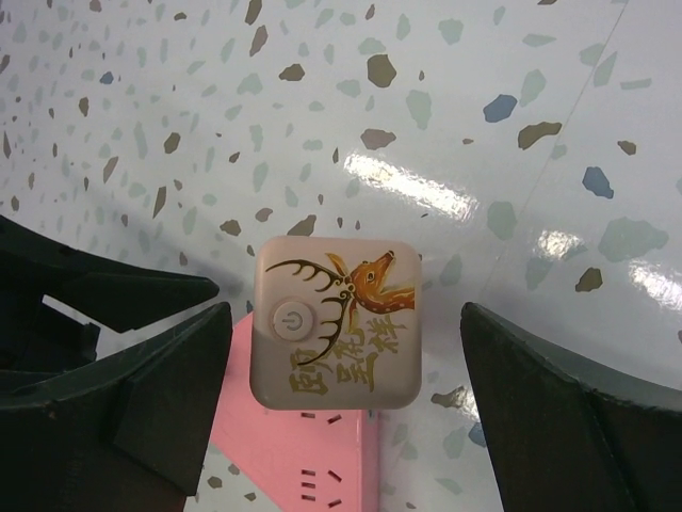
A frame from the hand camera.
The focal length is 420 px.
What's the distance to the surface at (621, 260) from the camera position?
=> 17.6 cm.
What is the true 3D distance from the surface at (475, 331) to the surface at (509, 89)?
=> Best guess: 13.2 cm.
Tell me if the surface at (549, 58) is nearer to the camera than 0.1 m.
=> No.
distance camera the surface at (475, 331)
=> Somewhere near 12.8 cm.
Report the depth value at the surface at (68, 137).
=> I'd estimate 38.5 cm.
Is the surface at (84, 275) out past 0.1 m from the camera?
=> Yes.
